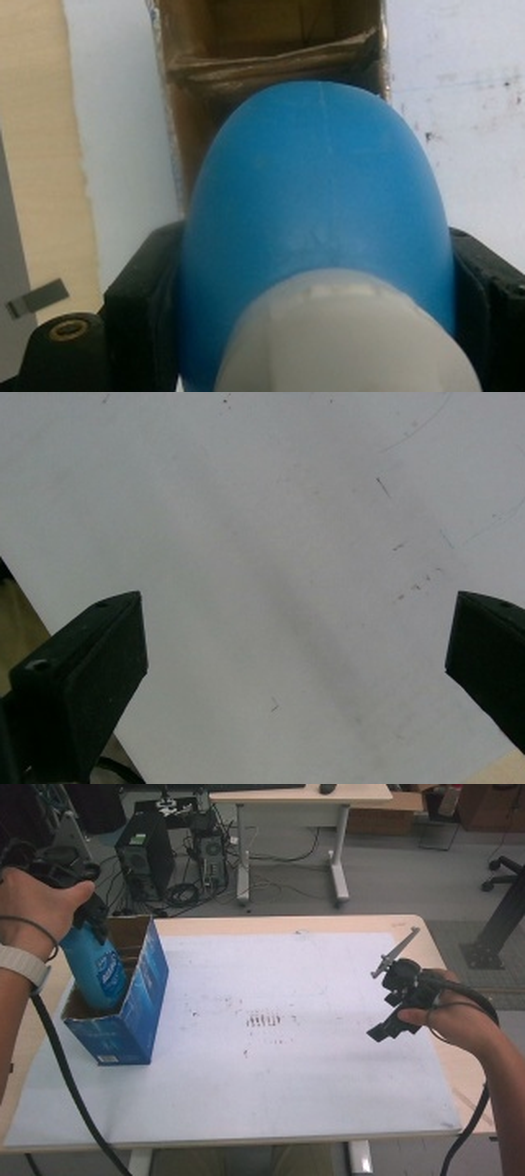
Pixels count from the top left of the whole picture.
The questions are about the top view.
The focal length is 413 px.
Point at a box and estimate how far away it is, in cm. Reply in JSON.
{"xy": [271, 37], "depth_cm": 34.1}
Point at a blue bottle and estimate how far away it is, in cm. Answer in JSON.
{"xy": [309, 229], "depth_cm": 7.5}
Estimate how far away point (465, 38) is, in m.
0.340
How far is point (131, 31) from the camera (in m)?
0.360
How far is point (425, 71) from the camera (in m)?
0.345
